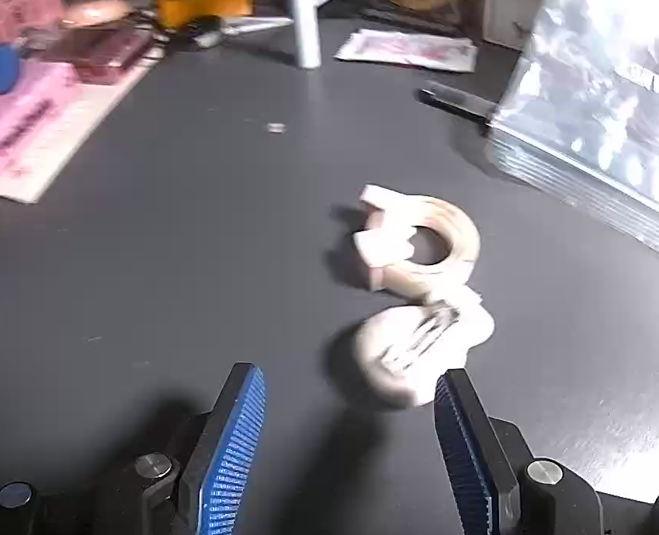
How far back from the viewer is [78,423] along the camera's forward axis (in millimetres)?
151

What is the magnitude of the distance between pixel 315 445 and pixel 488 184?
0.447 feet

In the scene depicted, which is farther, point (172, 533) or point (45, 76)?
point (45, 76)

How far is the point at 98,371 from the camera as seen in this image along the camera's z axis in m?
0.164

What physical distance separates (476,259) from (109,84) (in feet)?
0.886

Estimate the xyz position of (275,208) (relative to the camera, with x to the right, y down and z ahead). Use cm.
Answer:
(-2.4, -2.5, 20.7)

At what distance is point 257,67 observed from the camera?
28.5 cm

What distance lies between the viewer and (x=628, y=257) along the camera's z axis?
0.175 meters

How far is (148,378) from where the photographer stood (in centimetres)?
16.2

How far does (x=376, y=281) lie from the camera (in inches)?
6.70

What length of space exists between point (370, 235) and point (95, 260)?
0.405 ft

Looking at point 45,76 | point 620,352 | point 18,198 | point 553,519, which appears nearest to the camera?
point 553,519

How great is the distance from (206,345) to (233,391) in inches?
2.63

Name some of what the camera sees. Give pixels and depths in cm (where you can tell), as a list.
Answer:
- tape roll [422,237]
- small pale pouch [407,350]: 14.2 cm

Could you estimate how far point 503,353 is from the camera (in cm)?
15.7

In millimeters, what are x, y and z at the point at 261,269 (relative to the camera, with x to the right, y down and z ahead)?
(-27, 1, 188)

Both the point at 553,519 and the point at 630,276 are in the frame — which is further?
the point at 630,276

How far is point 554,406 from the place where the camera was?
0.468 ft
